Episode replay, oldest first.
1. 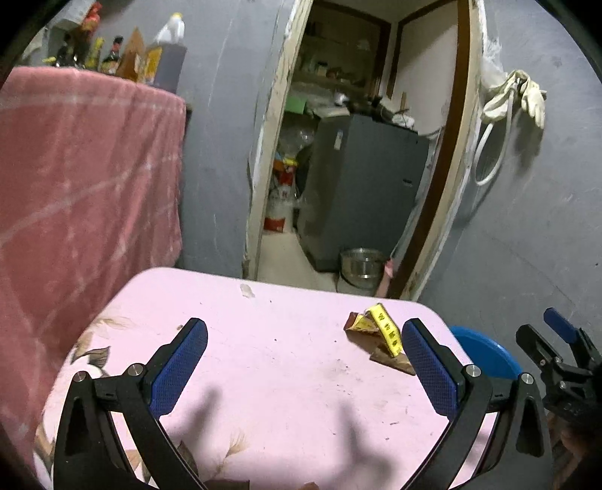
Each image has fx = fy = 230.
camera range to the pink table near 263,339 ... 21.8 cm
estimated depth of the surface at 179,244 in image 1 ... 54.1 cm
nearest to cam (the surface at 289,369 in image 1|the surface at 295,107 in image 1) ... the surface at 289,369 in image 1
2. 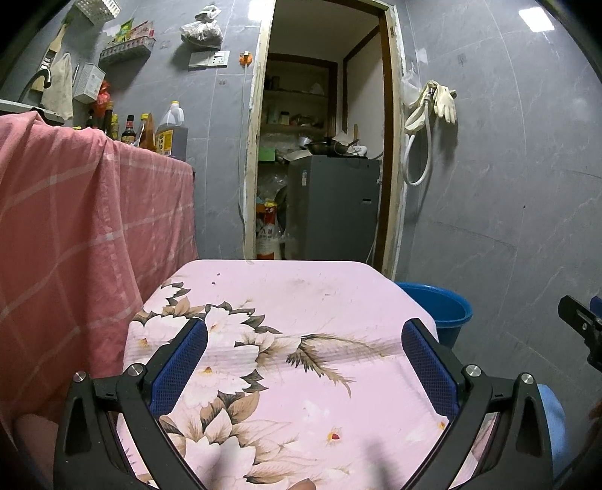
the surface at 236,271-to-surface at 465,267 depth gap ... 31.3 cm
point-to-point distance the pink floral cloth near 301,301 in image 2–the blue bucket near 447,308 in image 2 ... 46.2 cm
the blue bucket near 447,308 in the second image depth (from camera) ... 54.8 cm
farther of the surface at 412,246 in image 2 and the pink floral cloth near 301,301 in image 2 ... the surface at 412,246 in image 2
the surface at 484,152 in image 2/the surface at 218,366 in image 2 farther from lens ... the surface at 484,152 in image 2
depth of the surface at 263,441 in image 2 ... 13.6 cm
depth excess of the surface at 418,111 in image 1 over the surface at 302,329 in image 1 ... 88.6 cm
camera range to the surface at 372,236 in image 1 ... 120.8 cm
